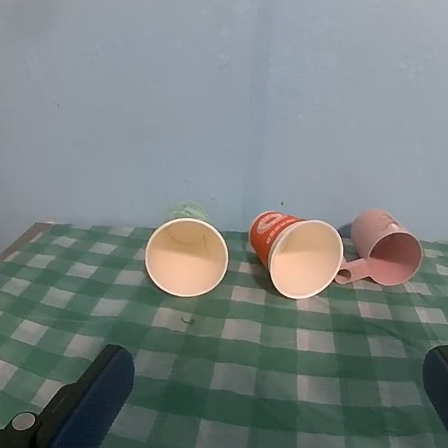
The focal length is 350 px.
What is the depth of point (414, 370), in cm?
29.3
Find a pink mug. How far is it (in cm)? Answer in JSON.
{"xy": [390, 253], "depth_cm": 44.9}
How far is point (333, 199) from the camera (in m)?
0.522
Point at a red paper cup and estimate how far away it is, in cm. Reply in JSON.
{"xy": [301, 253], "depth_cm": 41.6}
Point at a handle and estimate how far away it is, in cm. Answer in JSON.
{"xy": [352, 270], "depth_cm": 41.6}
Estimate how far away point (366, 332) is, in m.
0.341
